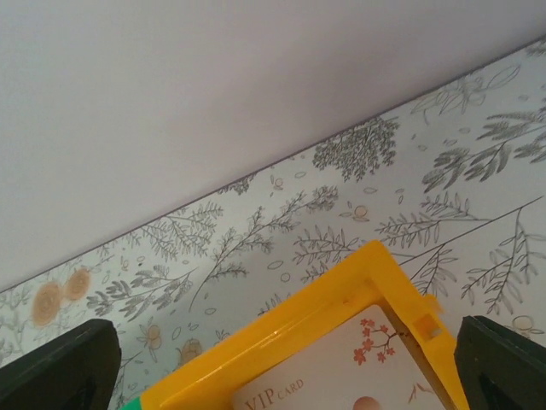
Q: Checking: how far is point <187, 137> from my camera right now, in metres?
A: roughly 0.23 metres
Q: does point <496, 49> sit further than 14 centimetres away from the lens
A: yes
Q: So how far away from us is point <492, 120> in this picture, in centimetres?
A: roughly 20 centimetres
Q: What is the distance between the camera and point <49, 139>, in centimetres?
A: roughly 21 centimetres
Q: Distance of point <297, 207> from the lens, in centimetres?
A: roughly 24 centimetres
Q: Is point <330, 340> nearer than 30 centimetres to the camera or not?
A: yes
